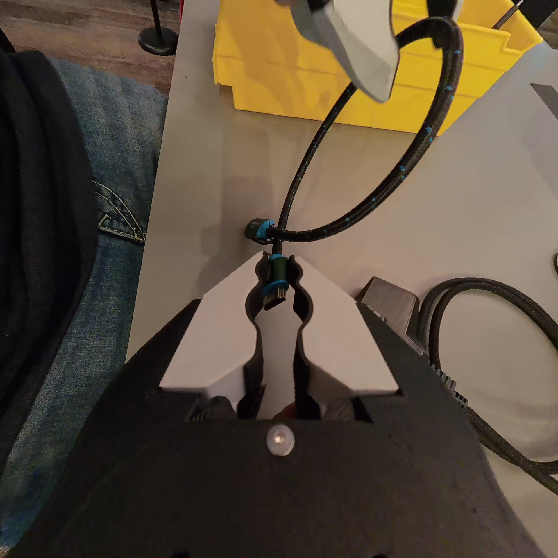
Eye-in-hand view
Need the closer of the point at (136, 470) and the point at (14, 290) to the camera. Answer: I'd say the point at (136, 470).
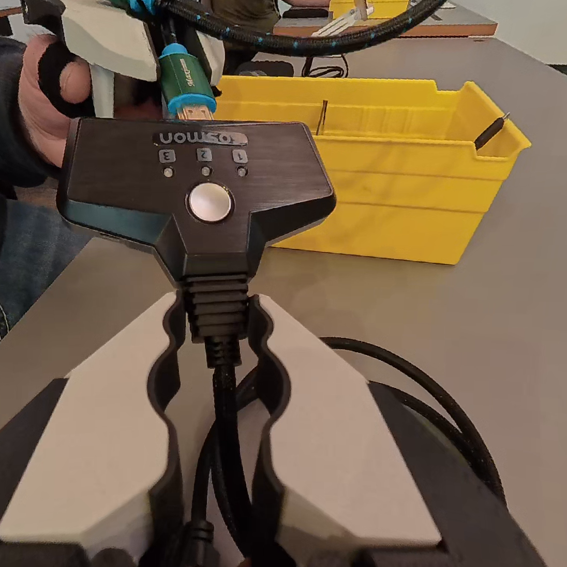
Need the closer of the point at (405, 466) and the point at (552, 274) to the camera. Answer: I'd say the point at (405, 466).
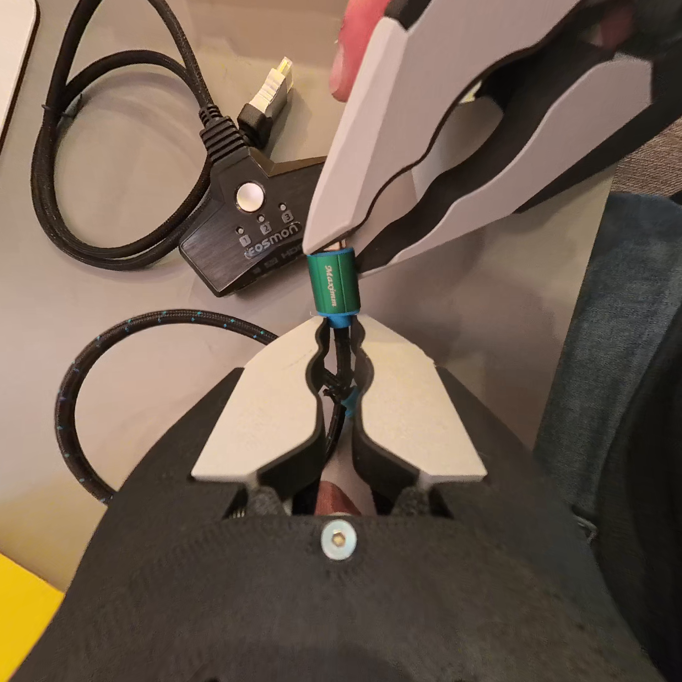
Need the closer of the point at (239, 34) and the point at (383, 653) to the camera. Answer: I'd say the point at (383, 653).
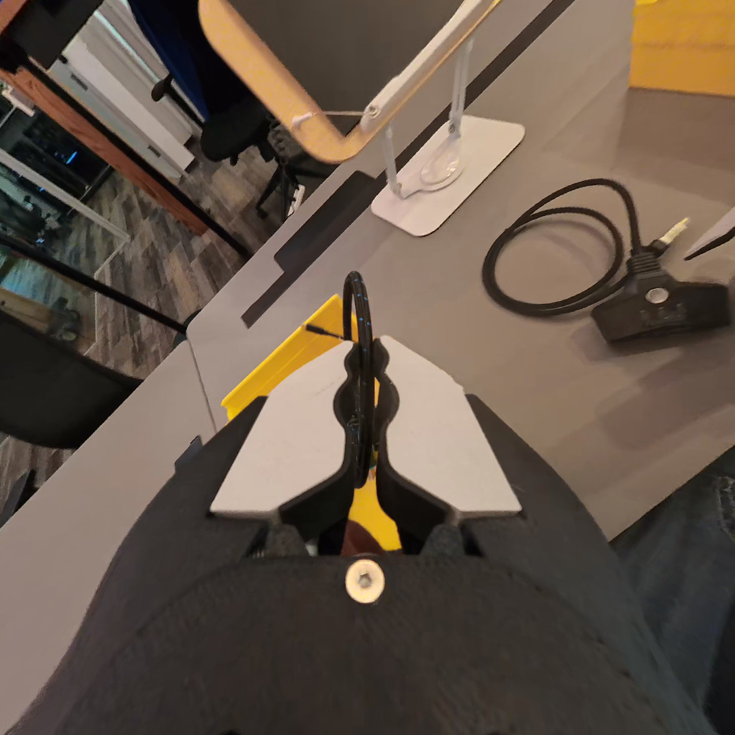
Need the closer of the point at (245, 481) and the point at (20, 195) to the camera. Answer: I'd say the point at (245, 481).
